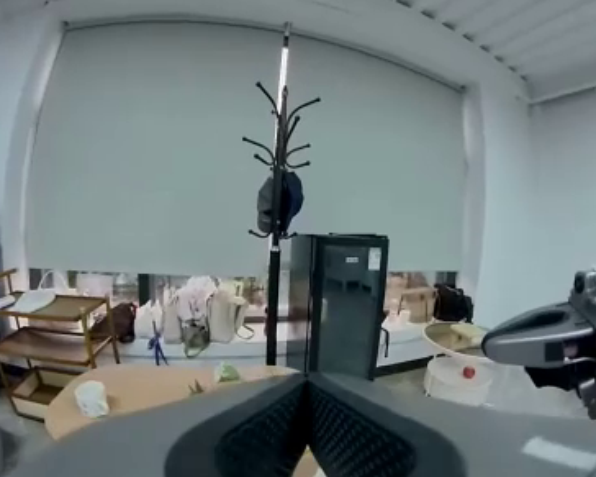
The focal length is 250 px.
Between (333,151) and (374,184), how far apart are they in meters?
0.397

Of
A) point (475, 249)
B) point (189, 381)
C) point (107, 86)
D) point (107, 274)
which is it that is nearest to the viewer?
point (189, 381)

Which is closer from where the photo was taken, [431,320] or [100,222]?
[100,222]

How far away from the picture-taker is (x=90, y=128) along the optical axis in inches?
52.35

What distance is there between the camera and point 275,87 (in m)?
1.623

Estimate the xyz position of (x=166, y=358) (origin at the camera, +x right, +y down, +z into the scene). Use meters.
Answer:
(-0.805, 0.713, 1.306)

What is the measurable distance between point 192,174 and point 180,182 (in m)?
0.090

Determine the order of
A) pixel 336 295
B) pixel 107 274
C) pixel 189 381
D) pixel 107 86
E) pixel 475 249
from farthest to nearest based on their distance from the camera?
pixel 475 249 > pixel 107 274 > pixel 107 86 > pixel 336 295 > pixel 189 381

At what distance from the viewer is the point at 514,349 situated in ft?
0.542

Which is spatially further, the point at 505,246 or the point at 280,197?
the point at 505,246

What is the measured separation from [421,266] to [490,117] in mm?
1631

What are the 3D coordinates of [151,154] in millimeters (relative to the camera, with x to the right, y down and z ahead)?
(-946, -547, 1448)

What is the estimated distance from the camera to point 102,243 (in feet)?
4.551

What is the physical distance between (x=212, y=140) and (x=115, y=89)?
2.651 ft

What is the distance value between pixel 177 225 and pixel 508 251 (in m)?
2.902

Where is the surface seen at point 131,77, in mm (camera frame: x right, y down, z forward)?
(-1145, -1117, 1378)

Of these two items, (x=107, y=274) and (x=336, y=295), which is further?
(x=107, y=274)

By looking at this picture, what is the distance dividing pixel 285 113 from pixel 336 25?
3.988ft

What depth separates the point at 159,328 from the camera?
4.355 ft

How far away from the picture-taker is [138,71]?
1.386 meters

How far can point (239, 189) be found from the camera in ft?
5.245

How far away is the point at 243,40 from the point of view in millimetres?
1549

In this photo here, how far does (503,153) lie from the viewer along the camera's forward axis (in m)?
1.944
